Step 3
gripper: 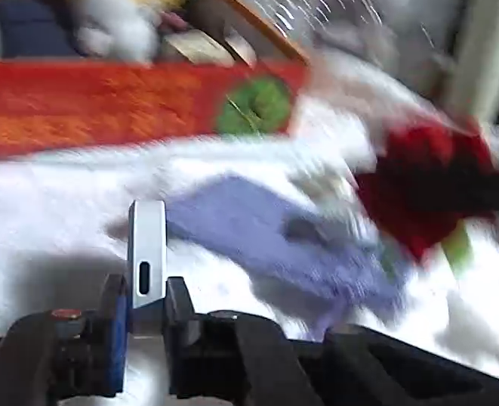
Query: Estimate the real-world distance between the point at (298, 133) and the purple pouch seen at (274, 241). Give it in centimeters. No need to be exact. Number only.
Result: 14
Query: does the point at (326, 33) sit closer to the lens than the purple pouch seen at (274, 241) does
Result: No.
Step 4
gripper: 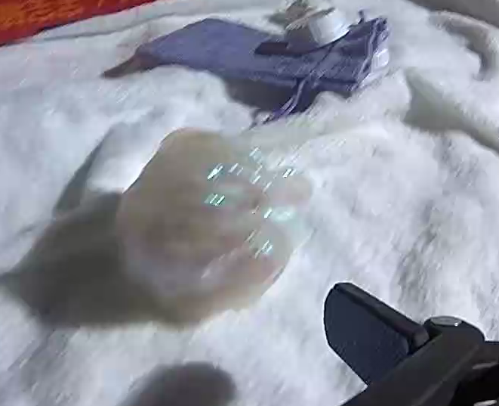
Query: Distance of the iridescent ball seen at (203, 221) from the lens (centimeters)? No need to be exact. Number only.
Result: 17
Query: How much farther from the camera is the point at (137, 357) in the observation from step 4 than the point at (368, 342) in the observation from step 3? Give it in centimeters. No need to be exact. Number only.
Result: 9
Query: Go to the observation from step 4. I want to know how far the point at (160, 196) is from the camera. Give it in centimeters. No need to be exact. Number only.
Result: 18
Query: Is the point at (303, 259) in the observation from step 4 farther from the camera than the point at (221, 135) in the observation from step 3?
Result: No.
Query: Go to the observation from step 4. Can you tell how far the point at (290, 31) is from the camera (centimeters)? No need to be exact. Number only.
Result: 33
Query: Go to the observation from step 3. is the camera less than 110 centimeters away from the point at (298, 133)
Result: Yes.
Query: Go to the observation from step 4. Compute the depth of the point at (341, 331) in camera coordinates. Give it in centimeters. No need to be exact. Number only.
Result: 14
